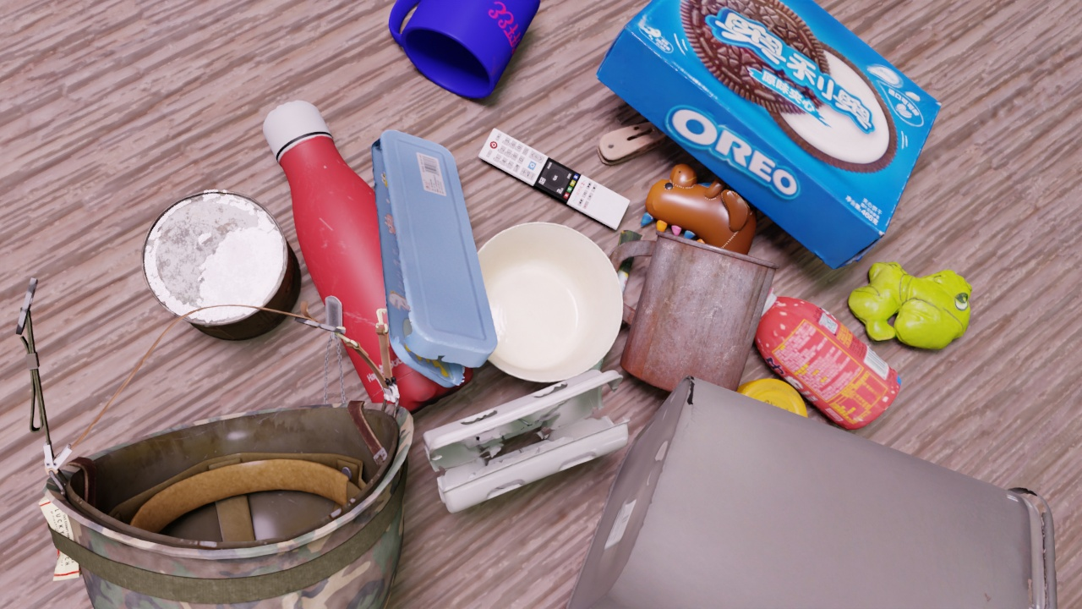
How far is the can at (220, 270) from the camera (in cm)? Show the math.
Edge pixels: (143, 266), (299, 266)
Physical size across the view ≈ 10.8 cm
Size in pixels = 299 - 143 = 156 px
Focal length ≈ 780 px
Distance = focal length × physical size / size in pixels = 780 × 10.8 / 156 = 54.0 cm
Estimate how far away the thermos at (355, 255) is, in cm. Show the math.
Edge pixels: (290, 101), (409, 410)
Physical size across the view ≈ 23.5 cm
Size in pixels = √((409 - 290)² + (410 - 101)²) = 331 px
Distance = focal length × physical size / size in pixels = 780 × 23.5 / 331 = 55.4 cm
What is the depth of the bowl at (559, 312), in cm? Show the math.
Edge pixels: (549, 222), (549, 383)
Physical size across the view ≈ 11.8 cm
Size in pixels = 383 - 222 = 161 px
Distance = focal length × physical size / size in pixels = 780 × 11.8 / 161 = 57.2 cm
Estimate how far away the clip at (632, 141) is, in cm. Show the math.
Edge pixels: (600, 158), (662, 132)
Physical size across the view ≈ 5.5 cm
Size in pixels = √((662 - 600)² + (158 - 132)²) = 67 px
Distance = focal length × physical size / size in pixels = 780 × 5.5 / 67 = 64.0 cm
